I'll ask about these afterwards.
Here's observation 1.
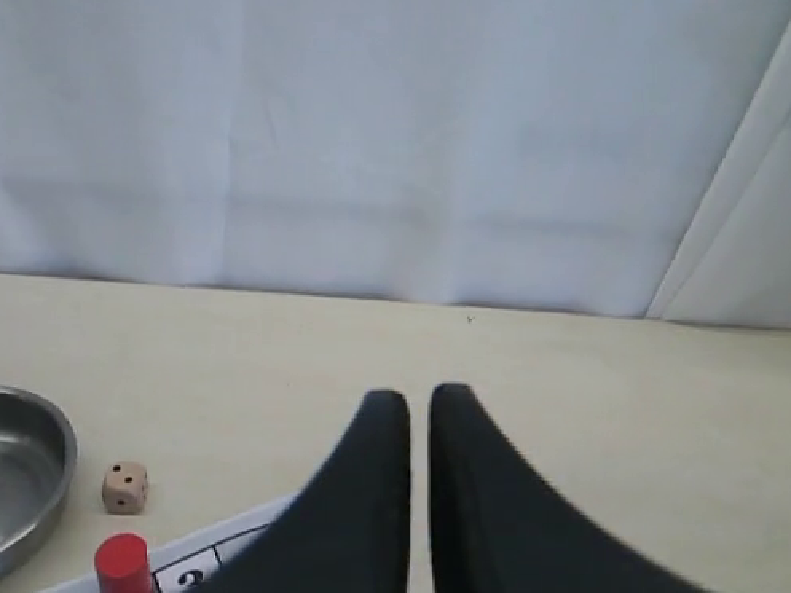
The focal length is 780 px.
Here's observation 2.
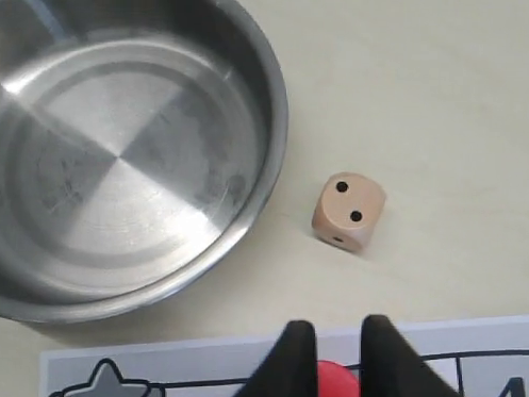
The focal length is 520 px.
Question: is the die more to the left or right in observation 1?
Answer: left

